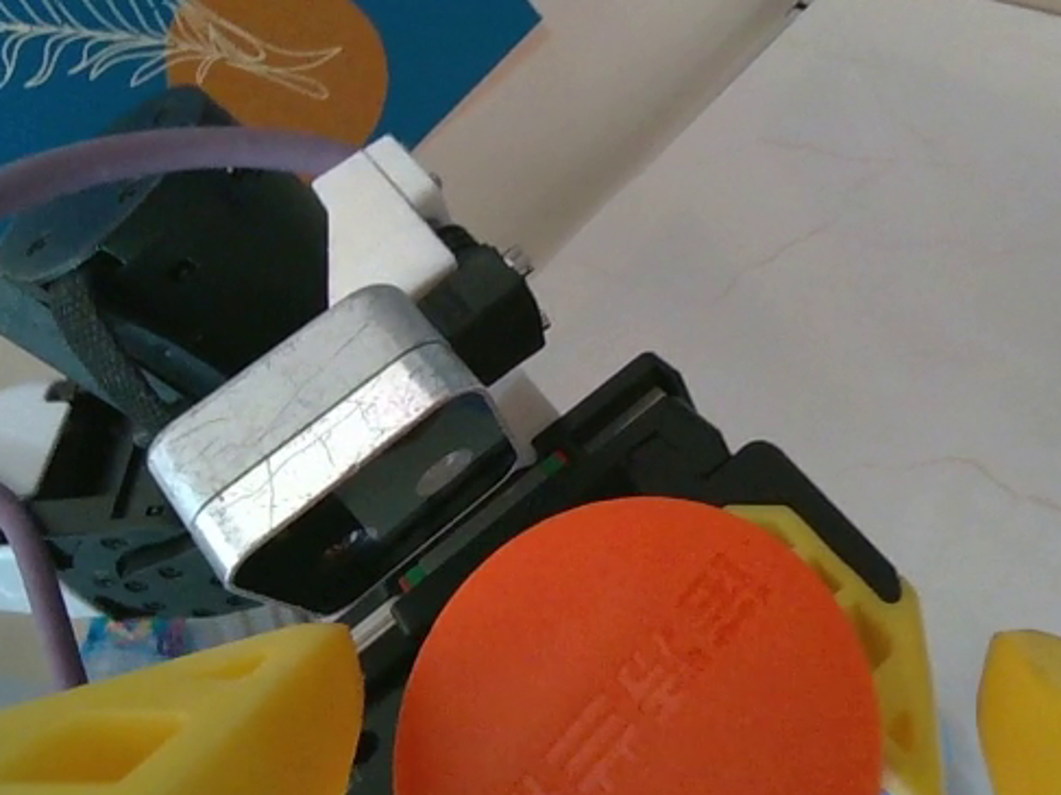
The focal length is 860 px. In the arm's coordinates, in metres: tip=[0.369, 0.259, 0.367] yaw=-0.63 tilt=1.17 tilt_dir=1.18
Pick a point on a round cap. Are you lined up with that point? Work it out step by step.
Round cap: at (641, 704)
Spot straight below the gripper: (670, 667)
Error right in the picture ≈ 0.001 m
Error up in the picture ≈ -0.006 m
Picture right, in the arm's axes = (cos(yaw), sin(yaw)) = (cos(-0.63), sin(-0.63)) = (0.808, -0.589)
Picture up, in the arm's axes = (-sin(yaw), cos(yaw)) = (0.589, 0.808)
Move = error right · picture right + error up · picture up = 0.001 · (0.808, -0.589) + (-0.006) · (0.589, 0.808) = (-0.003, -0.005) m
Goal = tip + move = (0.369, 0.259) + (-0.003, -0.005) = (0.366, 0.254) m
Length of the move = √((-0.003)² + (-0.005)²) = 0.006 m
Lined up (within 0.02 m)? 0.006 < 0.02, so yes
